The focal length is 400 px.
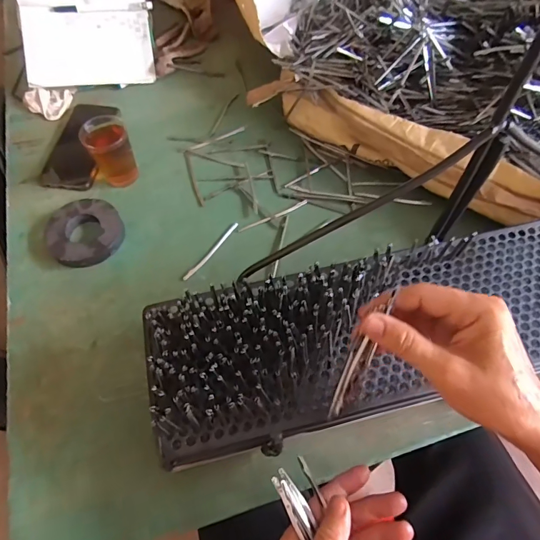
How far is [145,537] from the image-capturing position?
1.168 ft

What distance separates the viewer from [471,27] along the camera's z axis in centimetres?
53.2

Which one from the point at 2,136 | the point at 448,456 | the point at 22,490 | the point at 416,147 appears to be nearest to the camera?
the point at 22,490

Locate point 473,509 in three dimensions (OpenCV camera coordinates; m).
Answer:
(0.216, 0.254, 0.422)

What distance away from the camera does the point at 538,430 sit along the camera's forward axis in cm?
23.4

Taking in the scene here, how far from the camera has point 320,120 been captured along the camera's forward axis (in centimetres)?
58.2

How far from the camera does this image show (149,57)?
682 millimetres

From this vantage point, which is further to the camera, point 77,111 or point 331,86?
point 77,111

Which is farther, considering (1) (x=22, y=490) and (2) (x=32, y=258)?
(2) (x=32, y=258)

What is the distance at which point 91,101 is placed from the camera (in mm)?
651

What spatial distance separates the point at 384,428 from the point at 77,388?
0.330 metres

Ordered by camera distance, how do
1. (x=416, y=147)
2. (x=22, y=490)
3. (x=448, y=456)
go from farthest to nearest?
(x=416, y=147) > (x=448, y=456) > (x=22, y=490)

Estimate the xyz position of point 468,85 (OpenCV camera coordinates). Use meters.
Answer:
(0.251, -0.233, 0.502)

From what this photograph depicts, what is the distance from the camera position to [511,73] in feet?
1.593

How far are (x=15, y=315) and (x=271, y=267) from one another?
0.313 m

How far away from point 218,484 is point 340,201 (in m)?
0.375

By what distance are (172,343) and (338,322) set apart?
0.461ft

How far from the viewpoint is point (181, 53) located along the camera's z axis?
0.703 metres

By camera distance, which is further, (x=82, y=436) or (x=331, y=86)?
(x=331, y=86)

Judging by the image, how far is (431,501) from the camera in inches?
16.97

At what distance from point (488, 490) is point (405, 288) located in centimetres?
31.6

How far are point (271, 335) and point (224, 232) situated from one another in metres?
0.232

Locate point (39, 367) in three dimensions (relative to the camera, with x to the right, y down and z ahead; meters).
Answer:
(-0.256, 0.108, 0.443)
